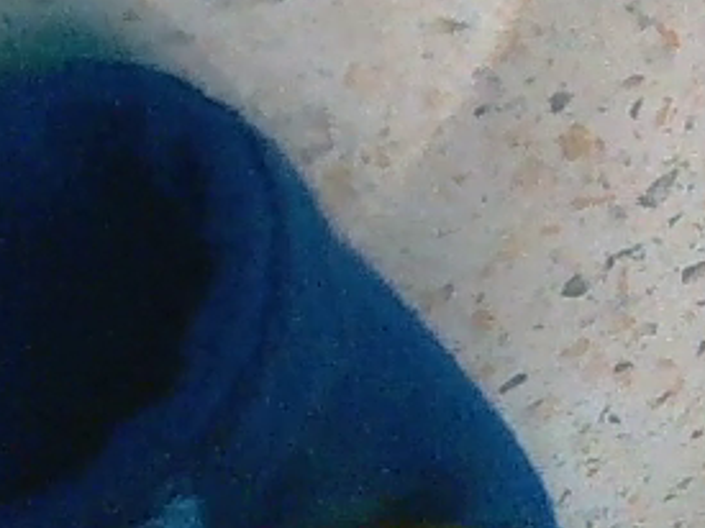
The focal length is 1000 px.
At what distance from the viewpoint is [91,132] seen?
0.061m

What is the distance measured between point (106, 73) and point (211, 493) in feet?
0.100

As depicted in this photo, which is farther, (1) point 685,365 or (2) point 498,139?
(1) point 685,365

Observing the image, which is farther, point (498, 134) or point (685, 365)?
point (685, 365)

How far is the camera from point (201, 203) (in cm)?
6.6

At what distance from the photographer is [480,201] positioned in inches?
3.23

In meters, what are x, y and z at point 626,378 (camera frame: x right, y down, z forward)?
(0.029, 0.012, 0.107)

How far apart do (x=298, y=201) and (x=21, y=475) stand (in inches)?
1.07

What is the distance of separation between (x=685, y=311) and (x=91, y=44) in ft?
0.233

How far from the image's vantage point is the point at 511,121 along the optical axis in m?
0.079

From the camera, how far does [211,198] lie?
0.215ft

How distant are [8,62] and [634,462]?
87 millimetres

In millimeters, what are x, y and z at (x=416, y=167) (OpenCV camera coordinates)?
(5, -7, 77)

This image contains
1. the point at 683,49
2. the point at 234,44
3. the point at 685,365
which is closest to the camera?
the point at 234,44

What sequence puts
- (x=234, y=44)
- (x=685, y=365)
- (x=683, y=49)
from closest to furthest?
(x=234, y=44)
(x=683, y=49)
(x=685, y=365)

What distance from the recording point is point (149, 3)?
0.195 feet

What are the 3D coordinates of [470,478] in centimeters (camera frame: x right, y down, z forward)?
(1.1, 1.9, 9.1)

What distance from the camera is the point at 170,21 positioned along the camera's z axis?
0.199ft

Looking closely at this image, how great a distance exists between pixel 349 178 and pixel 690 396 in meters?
0.060

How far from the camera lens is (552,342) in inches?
3.83

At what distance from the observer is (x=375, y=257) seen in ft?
0.262
